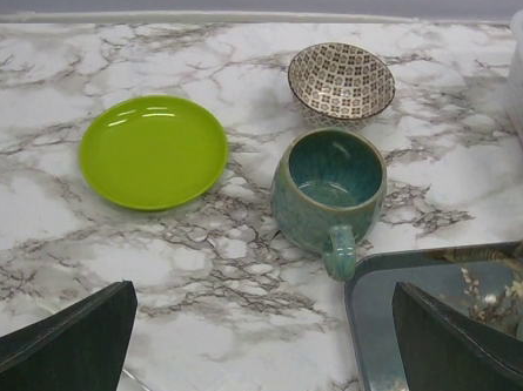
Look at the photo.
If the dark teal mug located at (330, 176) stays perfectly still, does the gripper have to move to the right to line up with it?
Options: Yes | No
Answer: Yes
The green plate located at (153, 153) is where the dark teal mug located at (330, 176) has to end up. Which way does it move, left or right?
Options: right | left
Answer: left
